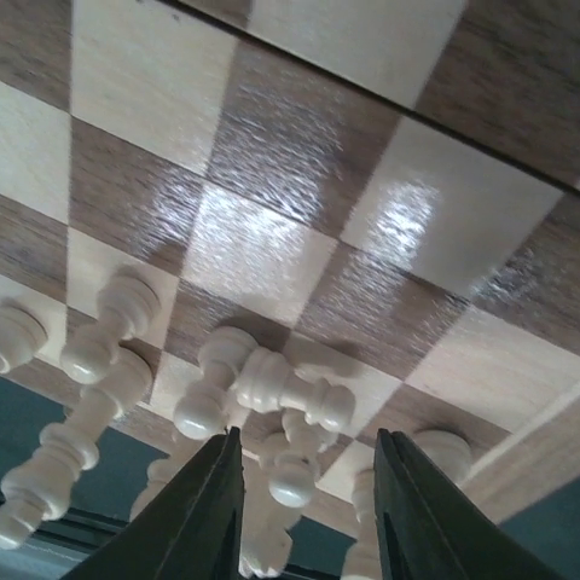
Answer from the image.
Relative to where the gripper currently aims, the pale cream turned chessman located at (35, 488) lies 6.2 cm to the left and 1.6 cm down.
